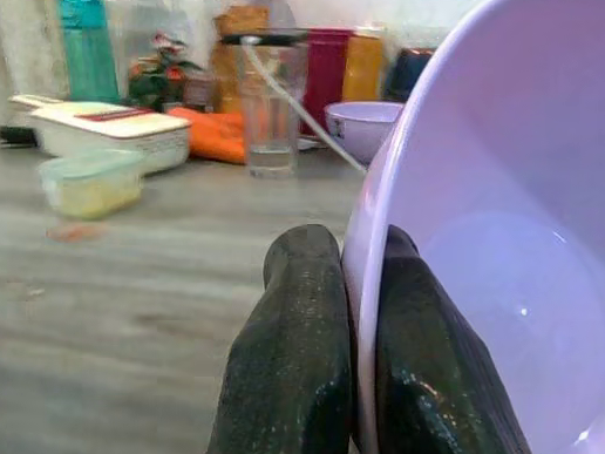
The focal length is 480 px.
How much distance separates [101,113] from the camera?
586mm

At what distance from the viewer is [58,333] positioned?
27.9cm

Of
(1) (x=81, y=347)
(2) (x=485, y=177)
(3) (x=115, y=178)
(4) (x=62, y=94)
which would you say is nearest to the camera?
(2) (x=485, y=177)

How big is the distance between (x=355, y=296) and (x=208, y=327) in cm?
23.2

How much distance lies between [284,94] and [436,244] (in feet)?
1.355

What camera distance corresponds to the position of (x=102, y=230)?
414 millimetres

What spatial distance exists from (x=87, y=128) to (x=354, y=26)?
0.452 meters

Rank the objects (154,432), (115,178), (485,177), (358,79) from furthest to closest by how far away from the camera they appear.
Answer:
(358,79)
(115,178)
(154,432)
(485,177)

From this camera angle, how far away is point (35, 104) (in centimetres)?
66.3

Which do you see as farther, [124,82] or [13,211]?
[124,82]

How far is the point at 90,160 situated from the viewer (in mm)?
448

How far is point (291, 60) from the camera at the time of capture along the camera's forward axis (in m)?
0.487

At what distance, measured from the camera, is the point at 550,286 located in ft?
0.456

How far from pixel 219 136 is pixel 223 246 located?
267mm

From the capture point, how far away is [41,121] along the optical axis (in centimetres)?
60.5

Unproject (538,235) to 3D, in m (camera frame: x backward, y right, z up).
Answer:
(-0.139, 0.069, -0.002)

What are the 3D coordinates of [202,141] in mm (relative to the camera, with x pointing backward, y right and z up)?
(-610, -129, 110)

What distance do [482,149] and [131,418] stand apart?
0.193 meters

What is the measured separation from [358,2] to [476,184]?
2.344 ft

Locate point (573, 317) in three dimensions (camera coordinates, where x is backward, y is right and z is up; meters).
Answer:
(-0.141, 0.081, -0.027)

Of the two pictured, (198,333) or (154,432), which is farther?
(198,333)

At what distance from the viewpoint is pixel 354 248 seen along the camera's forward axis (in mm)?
73

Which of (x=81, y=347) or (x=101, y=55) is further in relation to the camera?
(x=101, y=55)
